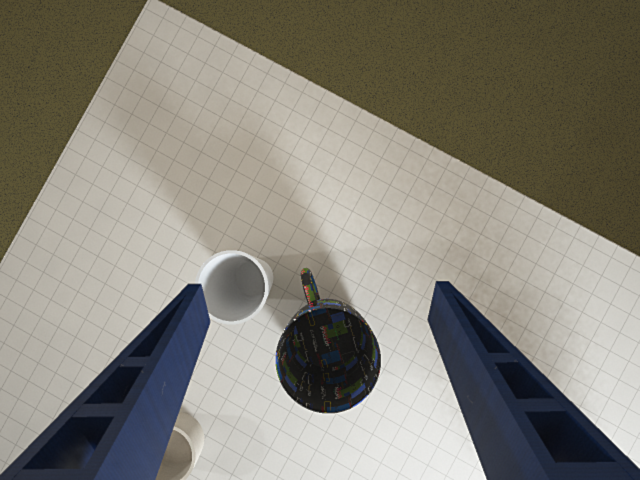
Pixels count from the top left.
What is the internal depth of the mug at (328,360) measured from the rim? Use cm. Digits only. 9.1
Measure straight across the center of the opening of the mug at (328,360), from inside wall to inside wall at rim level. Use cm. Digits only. 9.5
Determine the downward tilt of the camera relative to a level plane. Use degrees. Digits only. 88
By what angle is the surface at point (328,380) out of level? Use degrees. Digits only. 83
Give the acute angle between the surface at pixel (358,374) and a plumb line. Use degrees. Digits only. 4
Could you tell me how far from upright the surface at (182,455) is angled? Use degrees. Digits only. 90
